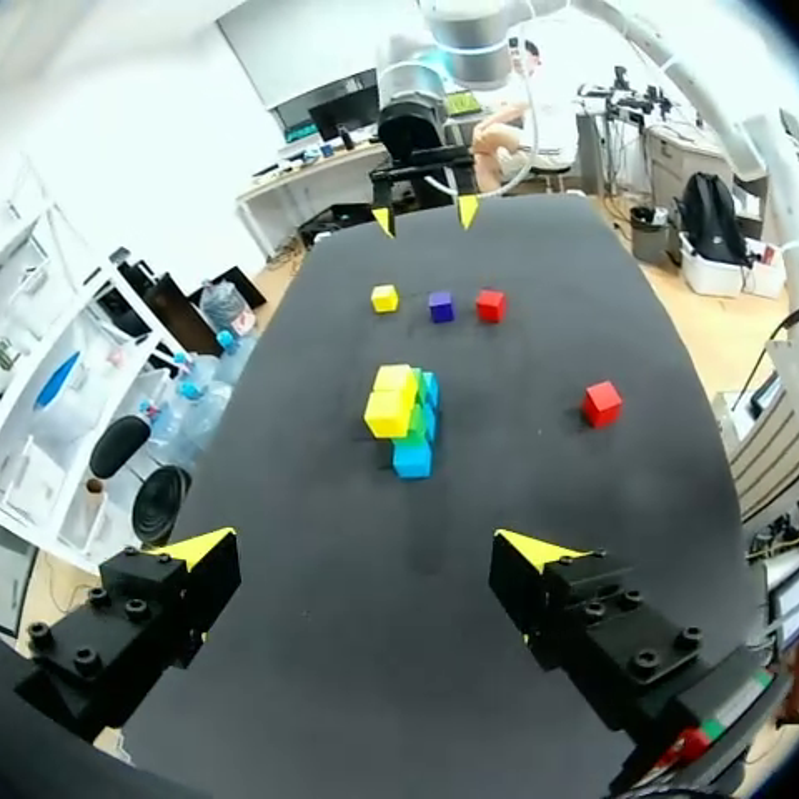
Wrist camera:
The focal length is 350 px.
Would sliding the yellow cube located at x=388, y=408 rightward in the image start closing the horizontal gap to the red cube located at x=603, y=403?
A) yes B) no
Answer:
A) yes
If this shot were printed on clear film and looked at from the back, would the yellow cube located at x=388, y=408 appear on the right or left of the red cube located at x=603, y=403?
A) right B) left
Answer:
A) right
